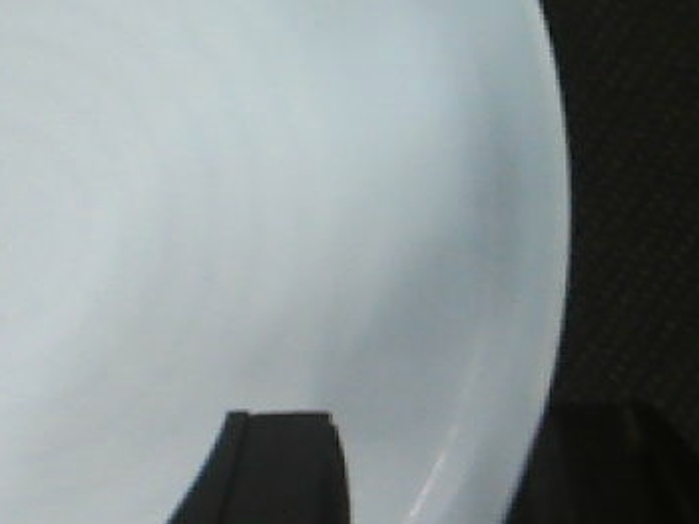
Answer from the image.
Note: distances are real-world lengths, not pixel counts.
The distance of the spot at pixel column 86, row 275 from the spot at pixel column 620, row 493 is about 9.6 cm.
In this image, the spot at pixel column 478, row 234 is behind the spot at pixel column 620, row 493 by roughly 5.3 cm.
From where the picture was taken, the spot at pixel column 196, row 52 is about 15.2 cm away.
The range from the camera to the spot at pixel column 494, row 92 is 13.5 cm.
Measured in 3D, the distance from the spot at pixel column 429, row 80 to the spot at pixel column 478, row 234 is 2.3 cm.
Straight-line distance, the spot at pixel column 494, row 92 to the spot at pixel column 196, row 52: 4.7 cm.
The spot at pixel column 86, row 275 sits 15.6 cm from the camera.
